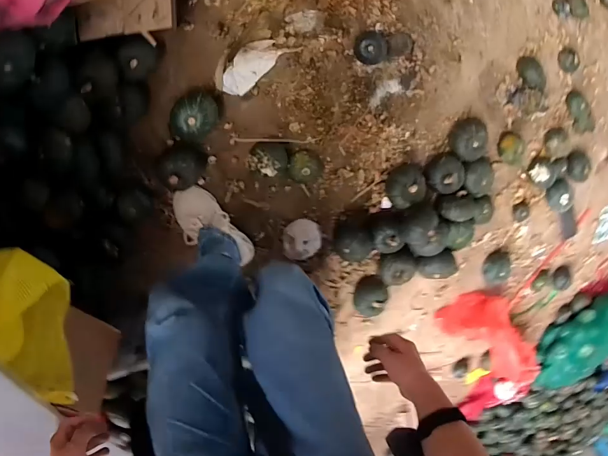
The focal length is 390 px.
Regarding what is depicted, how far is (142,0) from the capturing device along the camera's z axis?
57.1cm

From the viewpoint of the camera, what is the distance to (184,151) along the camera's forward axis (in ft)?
2.64

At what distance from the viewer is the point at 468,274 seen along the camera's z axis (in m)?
1.18

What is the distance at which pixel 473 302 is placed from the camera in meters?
1.19

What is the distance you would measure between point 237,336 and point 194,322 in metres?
0.07

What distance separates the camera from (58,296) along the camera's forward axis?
51.2 cm

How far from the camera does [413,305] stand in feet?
3.84

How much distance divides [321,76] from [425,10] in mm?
308

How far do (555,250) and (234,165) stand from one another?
1174 millimetres

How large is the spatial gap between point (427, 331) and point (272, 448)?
950mm

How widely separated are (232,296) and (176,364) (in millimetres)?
178

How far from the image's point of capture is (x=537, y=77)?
869 mm

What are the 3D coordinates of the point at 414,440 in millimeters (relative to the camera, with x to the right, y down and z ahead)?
(139, 271, 431)

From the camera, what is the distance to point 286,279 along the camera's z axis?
56.6 centimetres

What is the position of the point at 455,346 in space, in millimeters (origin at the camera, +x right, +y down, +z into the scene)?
(535, 422, 1269)

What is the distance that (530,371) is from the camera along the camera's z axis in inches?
50.27

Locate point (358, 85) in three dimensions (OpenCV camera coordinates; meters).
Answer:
(0.124, -0.324, 0.849)
